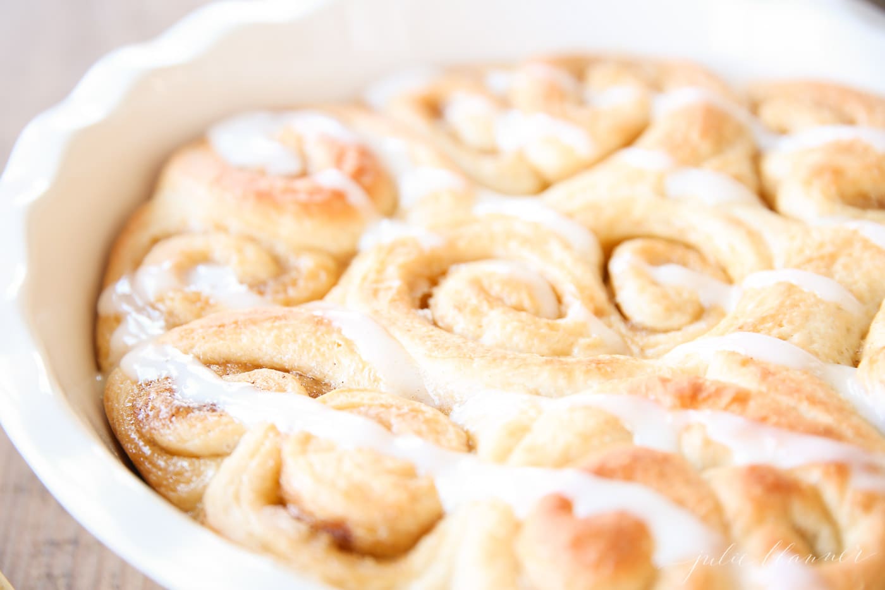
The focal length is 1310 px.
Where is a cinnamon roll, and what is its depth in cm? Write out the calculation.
Position in the image: (258, 216)
Endpoints: (99, 304), (409, 136)
Size in pixels = √((409 − 99)² + (304 − 136)²) = 353 px
True size ≈ 7.5 cm
Depth = focal length × true size ÷ size in pixels = 1310 × 7.5 ÷ 353 = 27.8 cm
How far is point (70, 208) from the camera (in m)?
0.27
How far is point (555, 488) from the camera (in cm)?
20.5
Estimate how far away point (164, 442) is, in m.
0.23
